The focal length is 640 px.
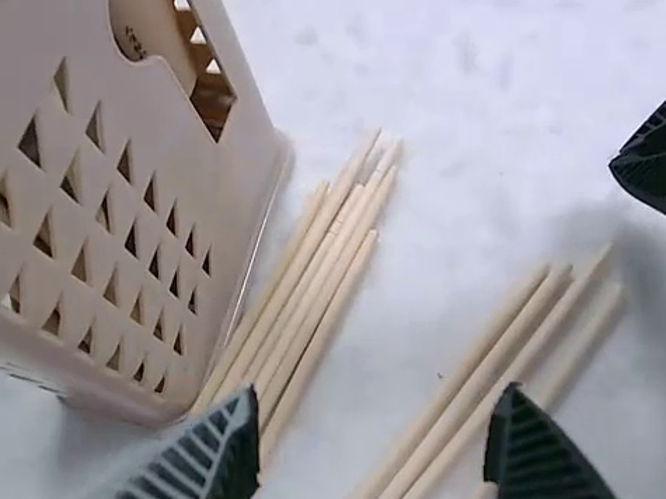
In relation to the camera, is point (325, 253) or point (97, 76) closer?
point (97, 76)

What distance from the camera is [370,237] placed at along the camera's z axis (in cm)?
24.9

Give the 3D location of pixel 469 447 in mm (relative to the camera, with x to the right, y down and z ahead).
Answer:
(44, 65, 212)

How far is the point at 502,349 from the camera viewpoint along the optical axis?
0.221 m

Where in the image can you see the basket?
(56, 181)

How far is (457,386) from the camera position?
0.224 metres

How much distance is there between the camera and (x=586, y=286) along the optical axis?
8.89 inches

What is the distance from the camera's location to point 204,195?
22.4 centimetres

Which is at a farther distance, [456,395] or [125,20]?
[456,395]

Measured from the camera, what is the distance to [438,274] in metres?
0.239

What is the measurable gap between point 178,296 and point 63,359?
60 mm

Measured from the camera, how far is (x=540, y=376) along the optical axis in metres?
0.220

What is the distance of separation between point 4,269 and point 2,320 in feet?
0.041

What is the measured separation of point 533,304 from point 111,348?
140 millimetres

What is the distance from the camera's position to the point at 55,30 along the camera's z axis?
134 millimetres

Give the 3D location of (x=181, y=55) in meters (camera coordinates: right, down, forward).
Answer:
(-0.047, -0.060, 0.195)
